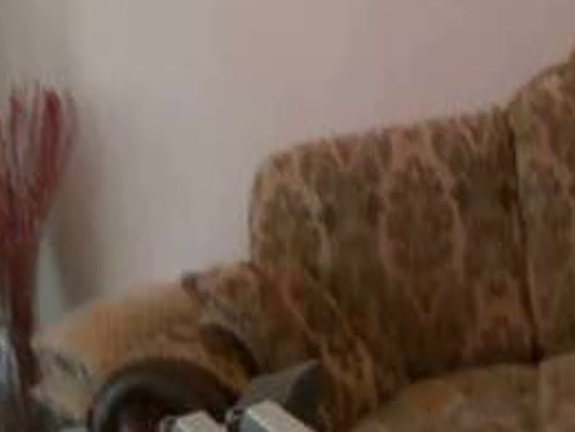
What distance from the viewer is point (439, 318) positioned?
70.45 inches

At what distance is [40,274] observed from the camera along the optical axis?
2.577 m

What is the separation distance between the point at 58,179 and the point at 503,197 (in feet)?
4.718

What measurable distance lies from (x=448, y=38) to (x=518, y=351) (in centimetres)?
77.6

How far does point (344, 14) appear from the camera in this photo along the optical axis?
2.219 metres

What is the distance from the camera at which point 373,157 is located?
192.3cm

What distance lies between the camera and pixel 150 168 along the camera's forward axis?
8.010ft

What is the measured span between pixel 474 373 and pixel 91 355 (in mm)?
938

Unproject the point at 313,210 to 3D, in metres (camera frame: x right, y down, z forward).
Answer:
(0.077, -0.013, 1.951)

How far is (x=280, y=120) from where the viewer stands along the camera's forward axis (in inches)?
90.30

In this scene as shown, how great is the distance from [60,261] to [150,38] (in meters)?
0.618

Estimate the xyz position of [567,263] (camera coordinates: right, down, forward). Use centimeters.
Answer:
(69.4, 9.2, 170.4)

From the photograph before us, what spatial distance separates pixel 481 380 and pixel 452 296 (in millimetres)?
222

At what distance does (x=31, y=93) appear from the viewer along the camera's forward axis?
2.565m

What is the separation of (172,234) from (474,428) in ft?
4.373

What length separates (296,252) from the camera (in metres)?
1.954

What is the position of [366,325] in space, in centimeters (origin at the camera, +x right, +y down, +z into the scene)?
(20.7, 20.7, 185.1)

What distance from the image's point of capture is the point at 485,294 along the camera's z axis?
1.762 metres
